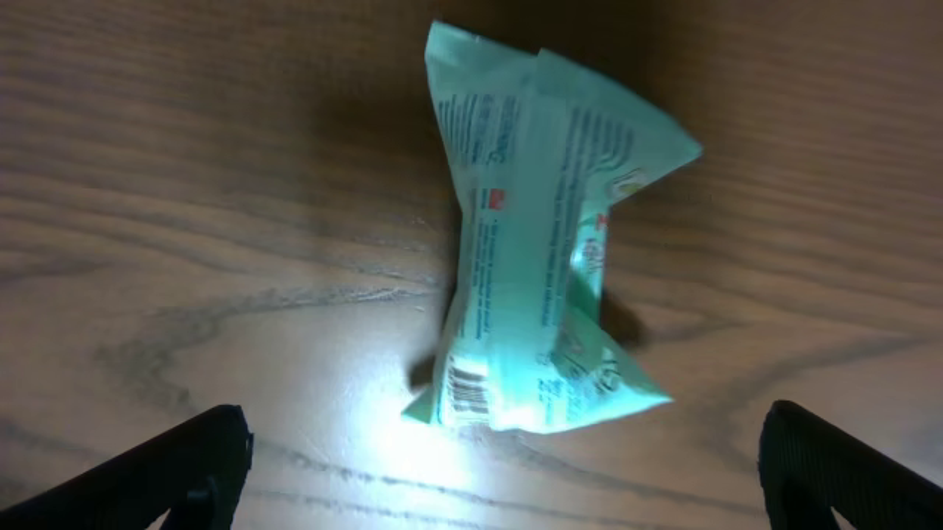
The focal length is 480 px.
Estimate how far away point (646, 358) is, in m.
0.178
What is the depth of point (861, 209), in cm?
17.5
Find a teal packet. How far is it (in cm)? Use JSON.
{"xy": [557, 142], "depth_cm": 11.8}
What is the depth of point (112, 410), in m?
0.161
